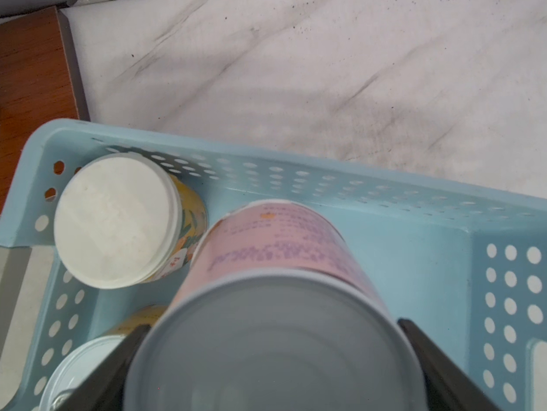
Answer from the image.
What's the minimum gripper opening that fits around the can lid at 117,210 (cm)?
about 6.5cm

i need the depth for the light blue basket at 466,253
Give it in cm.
about 21.8cm

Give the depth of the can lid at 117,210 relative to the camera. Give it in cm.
about 15.5cm

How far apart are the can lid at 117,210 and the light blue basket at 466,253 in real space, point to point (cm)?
about 23.8cm

